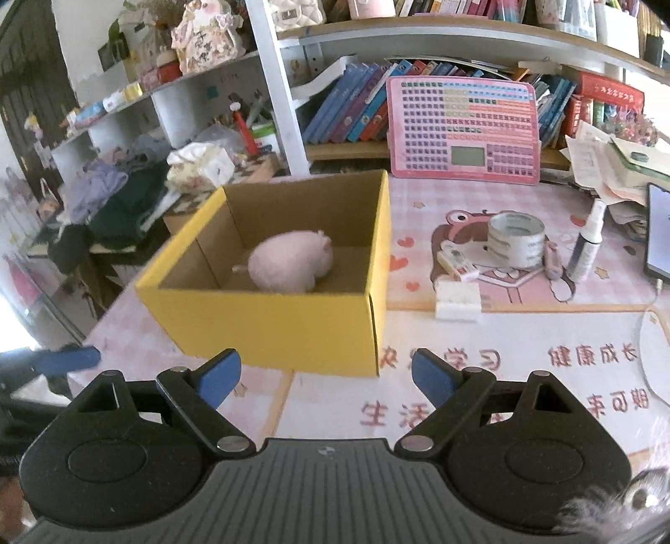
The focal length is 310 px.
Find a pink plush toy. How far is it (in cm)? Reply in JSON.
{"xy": [289, 261], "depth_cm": 34.8}
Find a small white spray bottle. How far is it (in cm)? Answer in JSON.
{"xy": [589, 240], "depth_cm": 27.7}
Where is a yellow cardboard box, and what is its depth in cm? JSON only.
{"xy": [210, 309], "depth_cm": 26.6}
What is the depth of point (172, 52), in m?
0.588
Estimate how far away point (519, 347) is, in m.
0.280
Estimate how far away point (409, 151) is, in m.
0.573
